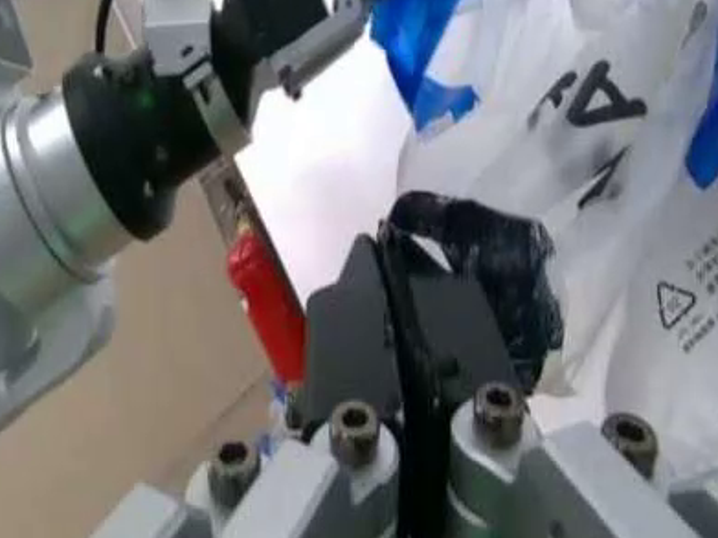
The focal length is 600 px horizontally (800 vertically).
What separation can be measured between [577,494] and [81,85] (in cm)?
23.2

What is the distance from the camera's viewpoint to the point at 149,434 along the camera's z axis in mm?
2100

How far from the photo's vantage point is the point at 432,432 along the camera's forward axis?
0.099m

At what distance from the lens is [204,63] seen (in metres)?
0.239

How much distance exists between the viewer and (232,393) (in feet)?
7.392

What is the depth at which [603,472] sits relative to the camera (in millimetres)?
76

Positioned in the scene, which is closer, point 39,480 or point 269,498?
point 269,498

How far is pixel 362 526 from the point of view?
0.085 meters

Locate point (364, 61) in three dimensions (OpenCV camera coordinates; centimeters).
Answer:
(0.4, -16.5, 63.0)

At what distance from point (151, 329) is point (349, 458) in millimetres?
2175

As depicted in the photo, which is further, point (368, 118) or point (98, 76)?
point (368, 118)

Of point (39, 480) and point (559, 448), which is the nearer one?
point (559, 448)

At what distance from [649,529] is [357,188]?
0.667 meters

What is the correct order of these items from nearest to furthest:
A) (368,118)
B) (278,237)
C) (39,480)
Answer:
(368,118) → (278,237) → (39,480)

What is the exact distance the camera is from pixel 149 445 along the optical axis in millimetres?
2099

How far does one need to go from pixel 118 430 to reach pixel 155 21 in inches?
80.19

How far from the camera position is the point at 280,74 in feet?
0.788

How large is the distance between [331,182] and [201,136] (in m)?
0.512

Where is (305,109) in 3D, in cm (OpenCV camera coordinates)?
(-6.8, -14.9, 73.7)

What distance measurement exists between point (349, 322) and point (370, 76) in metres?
0.546

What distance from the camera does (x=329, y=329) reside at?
0.113 metres

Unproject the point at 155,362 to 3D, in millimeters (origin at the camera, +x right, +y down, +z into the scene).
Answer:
(-748, 256, 2122)

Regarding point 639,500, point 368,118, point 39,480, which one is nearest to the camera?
point 639,500
